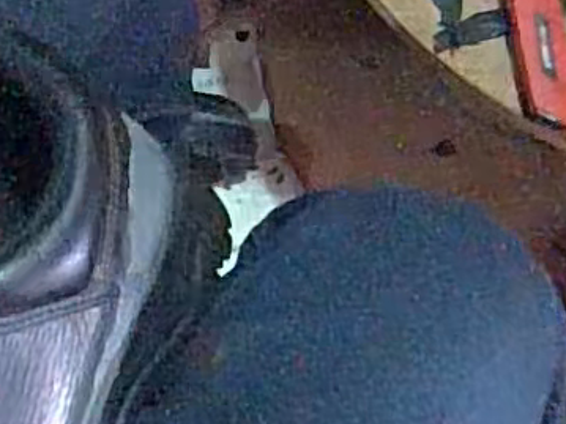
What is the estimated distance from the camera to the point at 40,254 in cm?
26.7

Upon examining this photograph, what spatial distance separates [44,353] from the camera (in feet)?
0.868

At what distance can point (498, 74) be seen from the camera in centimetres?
52.3

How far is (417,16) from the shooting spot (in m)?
0.538

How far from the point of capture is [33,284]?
10.41 inches

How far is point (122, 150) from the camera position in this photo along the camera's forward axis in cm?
29.7

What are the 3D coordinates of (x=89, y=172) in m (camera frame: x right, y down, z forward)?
(-0.061, -0.012, 0.283)

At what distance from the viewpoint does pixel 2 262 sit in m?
0.259

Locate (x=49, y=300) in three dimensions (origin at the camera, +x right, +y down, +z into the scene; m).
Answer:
(-0.069, 0.026, 0.266)

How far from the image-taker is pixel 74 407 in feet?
0.891

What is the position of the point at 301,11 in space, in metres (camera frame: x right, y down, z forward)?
(0.011, -0.124, 0.558)

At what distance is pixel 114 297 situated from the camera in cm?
28.4
